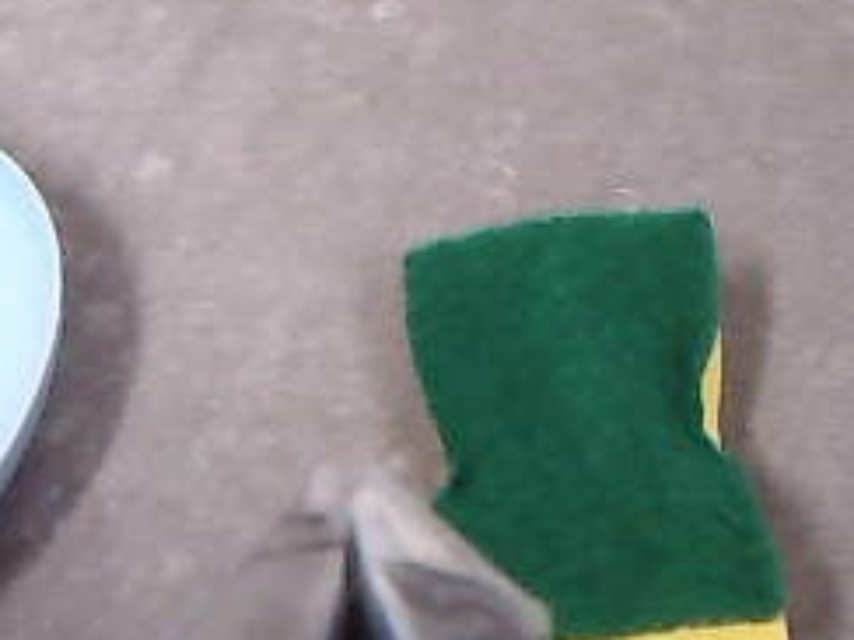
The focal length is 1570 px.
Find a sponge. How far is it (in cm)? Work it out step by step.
Location: (561, 330)
Edge pixels: (438, 502), (719, 446)
Apparent size = sqrt((719 - 438)**2 + (502 - 446)**2) = 287 px
Actual size ~ 5.6 cm
Depth = focal length * actual size / apparent size = 1570 * 5.6 / 287 = 30.6 cm
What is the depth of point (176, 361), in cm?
38.8
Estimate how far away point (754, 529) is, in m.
0.286
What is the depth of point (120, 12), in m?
0.496
